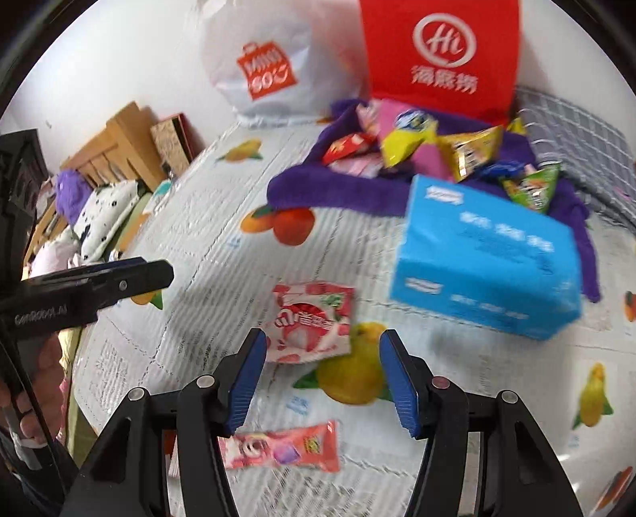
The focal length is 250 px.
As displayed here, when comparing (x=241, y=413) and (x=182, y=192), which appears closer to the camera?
(x=241, y=413)

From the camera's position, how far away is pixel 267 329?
18.9cm

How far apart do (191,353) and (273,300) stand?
89mm

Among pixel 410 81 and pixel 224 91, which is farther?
pixel 224 91

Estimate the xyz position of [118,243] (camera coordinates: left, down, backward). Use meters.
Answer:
(0.767, -0.069, -0.716)

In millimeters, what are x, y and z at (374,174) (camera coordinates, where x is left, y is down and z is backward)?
(-57, -85, -236)

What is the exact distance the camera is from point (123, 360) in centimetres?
18.5

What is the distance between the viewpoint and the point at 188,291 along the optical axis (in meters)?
0.22

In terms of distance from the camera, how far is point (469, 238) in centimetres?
13.7

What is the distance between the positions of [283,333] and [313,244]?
89 millimetres

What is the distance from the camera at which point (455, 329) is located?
161 millimetres

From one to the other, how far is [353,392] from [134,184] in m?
1.11

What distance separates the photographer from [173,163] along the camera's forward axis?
2.219 ft

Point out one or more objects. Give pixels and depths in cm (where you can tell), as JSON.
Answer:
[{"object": "white shopping bag", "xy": [270, 66], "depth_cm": 29.3}, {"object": "longer pink packet", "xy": [286, 443], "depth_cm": 12.1}, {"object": "purple cloth", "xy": [338, 190], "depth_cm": 23.4}, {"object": "red paper bag", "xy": [443, 50]}, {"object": "fruit-print table cover", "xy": [198, 223], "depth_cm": 27.7}, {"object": "blue box", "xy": [487, 259], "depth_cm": 12.7}]

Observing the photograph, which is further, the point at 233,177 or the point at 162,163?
the point at 162,163

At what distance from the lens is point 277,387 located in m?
0.16

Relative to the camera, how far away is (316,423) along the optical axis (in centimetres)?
14.0

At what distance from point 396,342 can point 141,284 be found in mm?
144
